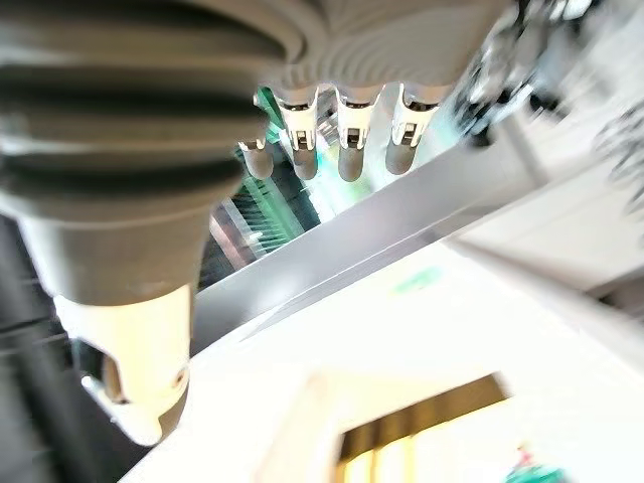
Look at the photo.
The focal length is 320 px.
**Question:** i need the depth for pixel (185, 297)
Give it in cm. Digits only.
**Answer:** 6.6

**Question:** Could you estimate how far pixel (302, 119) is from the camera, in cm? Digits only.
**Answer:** 14.7

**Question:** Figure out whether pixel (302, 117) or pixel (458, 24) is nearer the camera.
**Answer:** pixel (458, 24)

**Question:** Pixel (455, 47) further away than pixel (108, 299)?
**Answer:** Yep.

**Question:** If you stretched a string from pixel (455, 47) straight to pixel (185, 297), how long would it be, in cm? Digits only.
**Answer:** 8.8

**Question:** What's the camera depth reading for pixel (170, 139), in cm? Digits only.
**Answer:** 5.1

